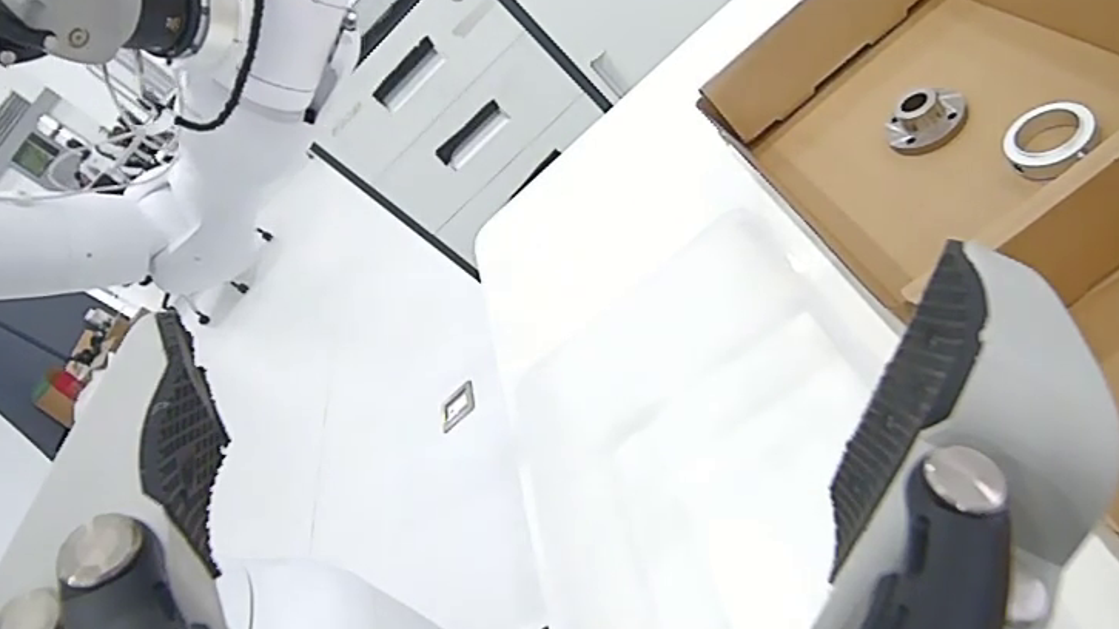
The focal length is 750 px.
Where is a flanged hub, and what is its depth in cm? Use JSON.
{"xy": [924, 121], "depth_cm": 50.4}
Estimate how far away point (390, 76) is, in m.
1.065
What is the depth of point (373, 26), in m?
1.031
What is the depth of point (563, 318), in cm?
69.5
